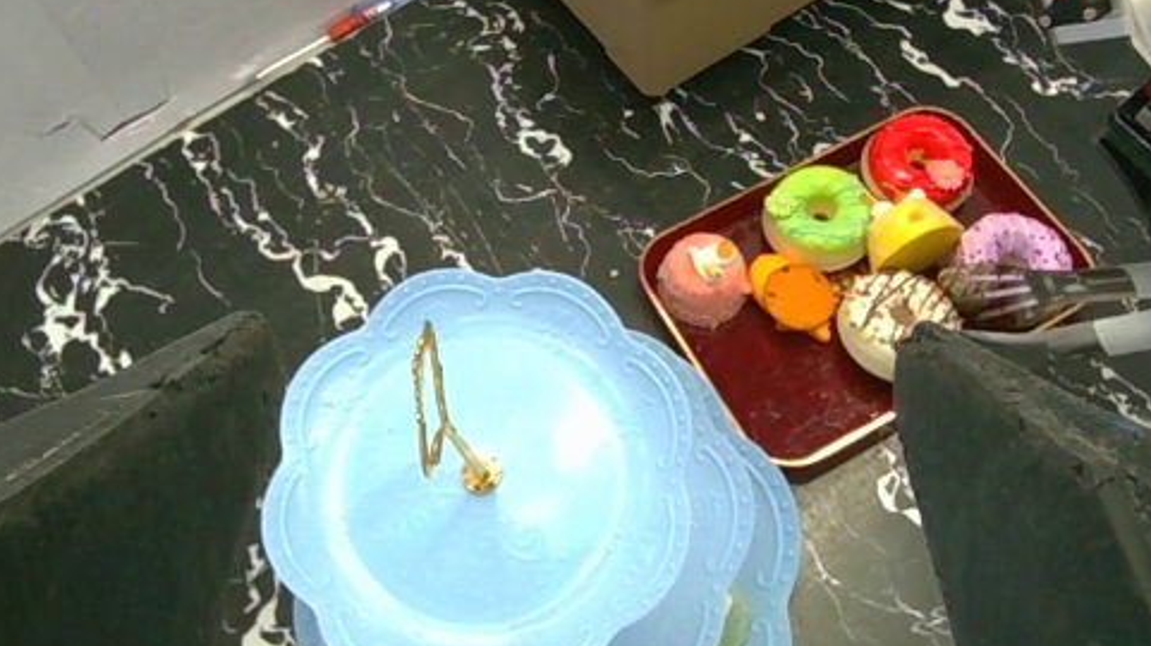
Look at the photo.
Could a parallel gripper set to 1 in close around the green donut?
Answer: No
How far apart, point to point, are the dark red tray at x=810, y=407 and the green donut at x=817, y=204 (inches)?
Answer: About 5.0 in
